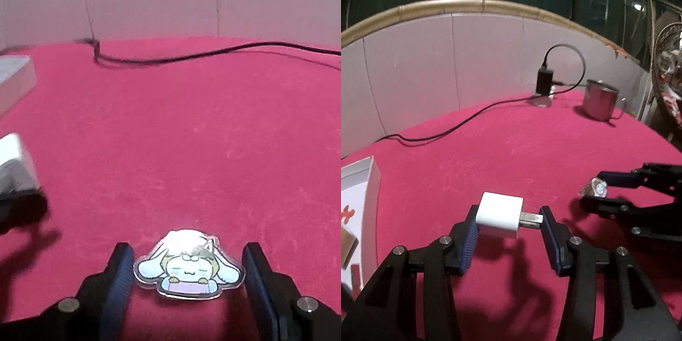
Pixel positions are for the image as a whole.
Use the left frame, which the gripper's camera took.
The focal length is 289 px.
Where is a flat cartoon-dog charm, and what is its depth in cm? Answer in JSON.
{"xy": [189, 271], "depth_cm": 10.8}
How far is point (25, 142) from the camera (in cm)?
23.2
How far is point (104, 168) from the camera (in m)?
0.200
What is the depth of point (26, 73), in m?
0.282
